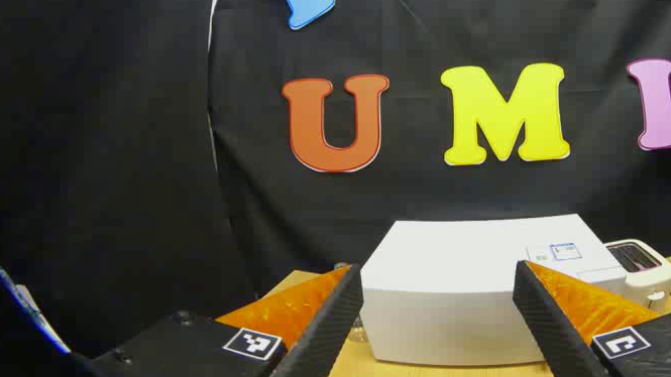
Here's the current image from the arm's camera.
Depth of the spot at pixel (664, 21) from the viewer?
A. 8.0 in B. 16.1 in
B
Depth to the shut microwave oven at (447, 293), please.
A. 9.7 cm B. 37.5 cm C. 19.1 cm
B
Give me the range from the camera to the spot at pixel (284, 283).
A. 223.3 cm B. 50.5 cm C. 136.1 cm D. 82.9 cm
D
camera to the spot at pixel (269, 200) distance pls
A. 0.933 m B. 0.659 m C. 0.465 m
A
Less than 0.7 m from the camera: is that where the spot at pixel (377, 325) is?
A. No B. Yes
B
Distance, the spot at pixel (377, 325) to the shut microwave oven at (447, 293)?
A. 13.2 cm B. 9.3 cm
A
